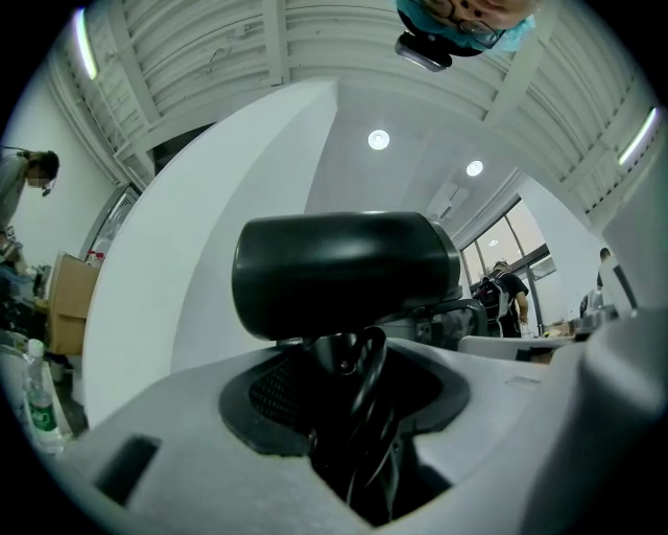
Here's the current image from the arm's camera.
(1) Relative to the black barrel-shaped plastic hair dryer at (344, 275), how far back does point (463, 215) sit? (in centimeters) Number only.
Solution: 496.7
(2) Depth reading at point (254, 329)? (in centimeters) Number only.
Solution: 8.3
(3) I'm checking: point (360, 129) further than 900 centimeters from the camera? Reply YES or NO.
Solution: NO.
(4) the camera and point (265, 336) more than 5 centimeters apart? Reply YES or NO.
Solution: YES.
